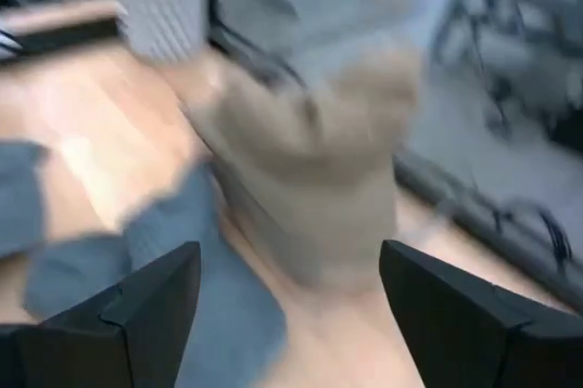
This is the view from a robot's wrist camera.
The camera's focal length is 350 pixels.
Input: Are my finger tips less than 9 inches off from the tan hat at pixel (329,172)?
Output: Yep
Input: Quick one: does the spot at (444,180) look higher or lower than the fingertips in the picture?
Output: Higher
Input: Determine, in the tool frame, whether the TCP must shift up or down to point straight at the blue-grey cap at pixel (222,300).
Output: Down
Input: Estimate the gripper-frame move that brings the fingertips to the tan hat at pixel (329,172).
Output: Right 1.8 inches, then down 0.9 inches, then forward 6.3 inches
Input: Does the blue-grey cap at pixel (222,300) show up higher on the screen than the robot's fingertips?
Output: Nope
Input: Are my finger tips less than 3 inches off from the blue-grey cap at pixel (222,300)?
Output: Nope
